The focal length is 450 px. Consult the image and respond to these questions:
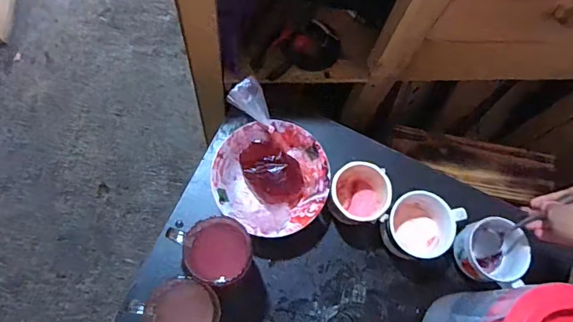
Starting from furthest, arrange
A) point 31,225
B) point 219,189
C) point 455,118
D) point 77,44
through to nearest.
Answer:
point 77,44 → point 31,225 → point 455,118 → point 219,189

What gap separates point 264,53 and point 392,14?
0.214 meters

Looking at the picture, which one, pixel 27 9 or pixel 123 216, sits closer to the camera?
pixel 123 216

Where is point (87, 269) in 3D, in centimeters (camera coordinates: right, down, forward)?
(-59.0, 32.3, 133.4)

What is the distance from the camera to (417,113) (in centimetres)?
97.5

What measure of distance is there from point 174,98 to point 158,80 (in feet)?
0.287

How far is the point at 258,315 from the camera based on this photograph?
594 mm

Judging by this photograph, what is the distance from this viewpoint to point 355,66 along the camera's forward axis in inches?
29.60

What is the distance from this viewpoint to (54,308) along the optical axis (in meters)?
1.302

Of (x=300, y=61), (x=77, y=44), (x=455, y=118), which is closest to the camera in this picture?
(x=300, y=61)

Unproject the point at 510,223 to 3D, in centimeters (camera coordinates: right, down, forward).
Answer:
(29.0, 8.1, 58.0)

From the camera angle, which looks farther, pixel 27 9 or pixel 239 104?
pixel 27 9

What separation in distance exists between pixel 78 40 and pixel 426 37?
1.314 metres

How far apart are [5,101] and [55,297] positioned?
65.8cm

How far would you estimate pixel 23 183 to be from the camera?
4.611 ft

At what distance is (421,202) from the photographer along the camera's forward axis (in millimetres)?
638

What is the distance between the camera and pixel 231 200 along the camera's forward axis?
602mm

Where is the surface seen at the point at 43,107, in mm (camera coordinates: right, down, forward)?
(-789, -173, 1462)

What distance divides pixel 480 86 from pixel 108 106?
1.127m

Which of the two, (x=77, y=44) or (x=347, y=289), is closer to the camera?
(x=347, y=289)

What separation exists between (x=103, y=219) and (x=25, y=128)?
40.7 cm

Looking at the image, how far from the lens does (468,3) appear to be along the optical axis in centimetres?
58.5

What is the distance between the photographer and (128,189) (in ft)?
4.591
